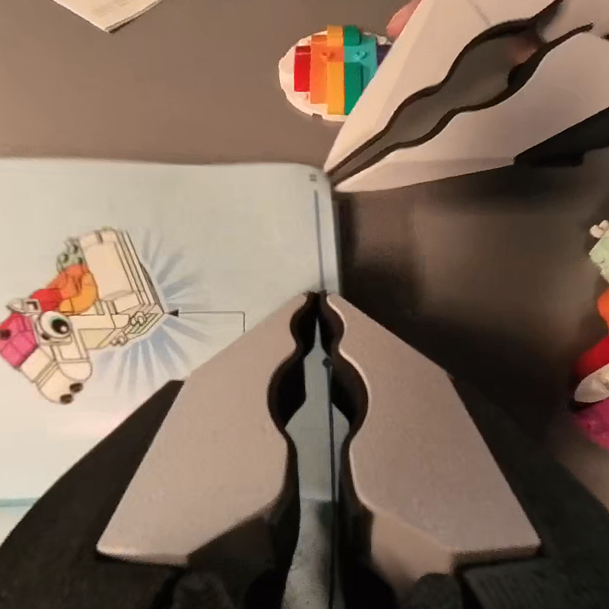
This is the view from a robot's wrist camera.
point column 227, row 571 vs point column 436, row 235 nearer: Point column 227, row 571.
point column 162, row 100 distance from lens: 0.241 metres.
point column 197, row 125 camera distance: 0.232 metres.
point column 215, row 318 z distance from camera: 0.161 metres.
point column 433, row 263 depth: 0.185 metres.
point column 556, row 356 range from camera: 0.162 metres.
